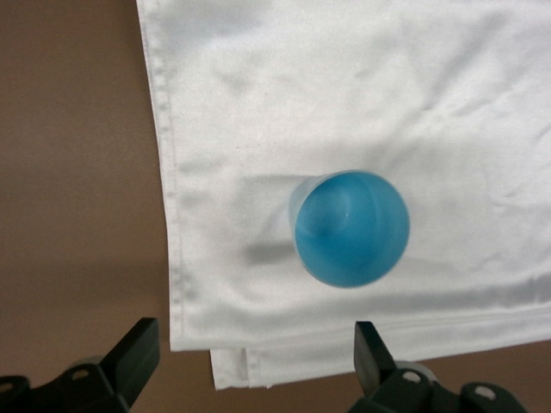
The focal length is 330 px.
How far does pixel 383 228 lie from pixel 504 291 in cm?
17.3

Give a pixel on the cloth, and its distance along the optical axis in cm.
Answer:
(362, 85), 27.7 cm

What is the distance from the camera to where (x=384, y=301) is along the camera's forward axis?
30.3 centimetres

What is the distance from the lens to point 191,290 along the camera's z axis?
280mm

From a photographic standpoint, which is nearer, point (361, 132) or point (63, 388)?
point (63, 388)

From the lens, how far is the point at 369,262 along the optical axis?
0.236 metres

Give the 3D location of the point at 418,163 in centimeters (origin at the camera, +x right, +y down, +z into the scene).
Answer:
(12.4, -4.1, 29.4)

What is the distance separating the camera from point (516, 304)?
1.050 feet

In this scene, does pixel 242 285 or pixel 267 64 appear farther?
pixel 242 285

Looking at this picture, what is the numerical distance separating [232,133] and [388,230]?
0.142 m

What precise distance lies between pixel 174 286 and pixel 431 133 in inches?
10.13

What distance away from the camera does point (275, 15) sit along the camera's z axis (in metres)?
0.256

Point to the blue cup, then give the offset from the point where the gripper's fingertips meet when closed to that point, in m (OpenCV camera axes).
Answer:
[350,227], offset (0.072, -0.047, 0.119)

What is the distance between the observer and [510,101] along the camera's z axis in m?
0.295

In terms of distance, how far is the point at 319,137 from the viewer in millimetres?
280

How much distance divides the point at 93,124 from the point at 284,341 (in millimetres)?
240

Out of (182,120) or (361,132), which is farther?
(361,132)

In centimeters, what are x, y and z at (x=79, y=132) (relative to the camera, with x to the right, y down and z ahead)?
(-15.5, -6.0, 25.9)

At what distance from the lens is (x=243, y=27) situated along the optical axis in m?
0.254
